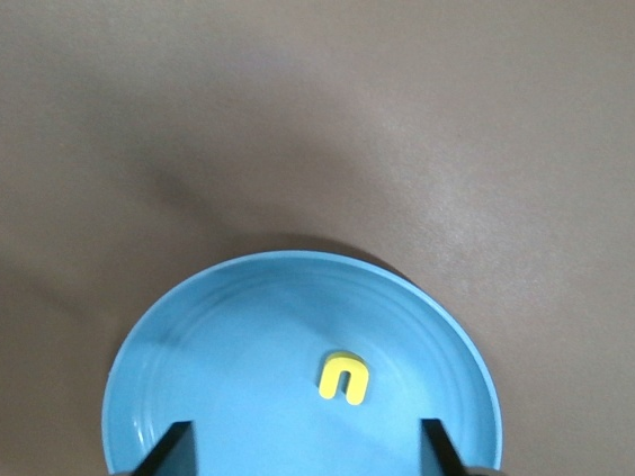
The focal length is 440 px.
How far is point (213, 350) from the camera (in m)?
0.223
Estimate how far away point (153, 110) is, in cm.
20.7
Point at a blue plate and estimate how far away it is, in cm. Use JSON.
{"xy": [227, 355], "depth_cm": 22.4}
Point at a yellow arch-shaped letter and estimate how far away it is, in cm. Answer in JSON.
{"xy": [340, 362], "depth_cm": 21.8}
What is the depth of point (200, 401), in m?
0.229
